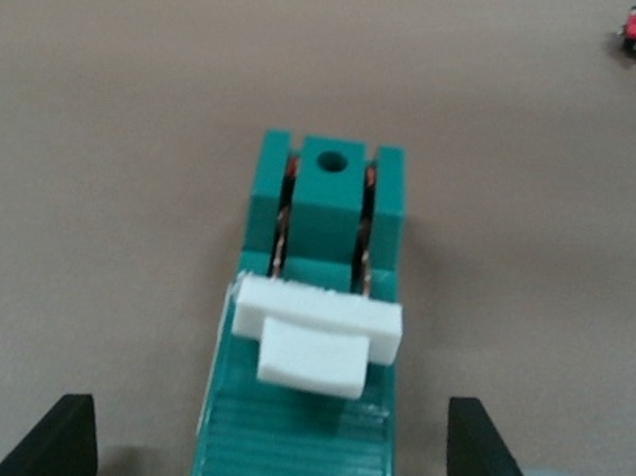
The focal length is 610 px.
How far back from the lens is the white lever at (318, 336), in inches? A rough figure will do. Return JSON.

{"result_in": 5}

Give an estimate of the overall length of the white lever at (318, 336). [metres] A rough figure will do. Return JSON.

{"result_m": 0.04}

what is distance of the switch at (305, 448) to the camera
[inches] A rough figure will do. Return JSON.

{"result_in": 5}

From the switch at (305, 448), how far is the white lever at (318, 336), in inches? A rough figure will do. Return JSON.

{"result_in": 1}

